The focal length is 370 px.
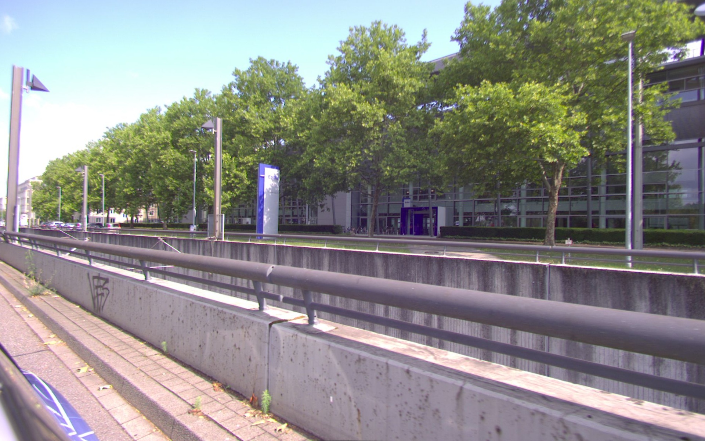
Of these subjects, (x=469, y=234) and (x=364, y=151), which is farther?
(x=469, y=234)

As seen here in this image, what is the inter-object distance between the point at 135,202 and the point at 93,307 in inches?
2270

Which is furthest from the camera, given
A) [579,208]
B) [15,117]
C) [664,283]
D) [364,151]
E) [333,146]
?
[333,146]

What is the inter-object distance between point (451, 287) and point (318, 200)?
22172 millimetres

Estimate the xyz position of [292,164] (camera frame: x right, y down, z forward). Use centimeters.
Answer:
(-480, -468, 3244)

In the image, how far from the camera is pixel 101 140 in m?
64.1

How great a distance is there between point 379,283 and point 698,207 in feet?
140

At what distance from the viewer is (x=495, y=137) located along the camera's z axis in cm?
1815

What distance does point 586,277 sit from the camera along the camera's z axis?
7.91 m

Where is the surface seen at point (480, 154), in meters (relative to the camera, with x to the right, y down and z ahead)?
(7.09, -3.36, 19.50)

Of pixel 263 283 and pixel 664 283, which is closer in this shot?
pixel 664 283

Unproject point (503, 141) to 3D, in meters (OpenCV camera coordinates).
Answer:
(7.83, -3.81, 18.38)

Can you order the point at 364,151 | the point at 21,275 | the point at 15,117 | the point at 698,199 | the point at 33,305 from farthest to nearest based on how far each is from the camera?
1. the point at 698,199
2. the point at 364,151
3. the point at 15,117
4. the point at 21,275
5. the point at 33,305

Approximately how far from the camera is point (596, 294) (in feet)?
25.5

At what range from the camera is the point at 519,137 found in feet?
55.2

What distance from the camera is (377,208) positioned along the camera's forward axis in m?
62.9

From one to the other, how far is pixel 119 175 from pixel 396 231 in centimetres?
4843

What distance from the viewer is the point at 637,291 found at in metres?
7.31

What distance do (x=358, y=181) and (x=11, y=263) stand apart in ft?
65.8

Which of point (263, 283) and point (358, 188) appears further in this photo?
point (358, 188)

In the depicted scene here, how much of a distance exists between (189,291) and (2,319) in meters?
14.9

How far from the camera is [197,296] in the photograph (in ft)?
62.9

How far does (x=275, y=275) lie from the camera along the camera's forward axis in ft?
49.2
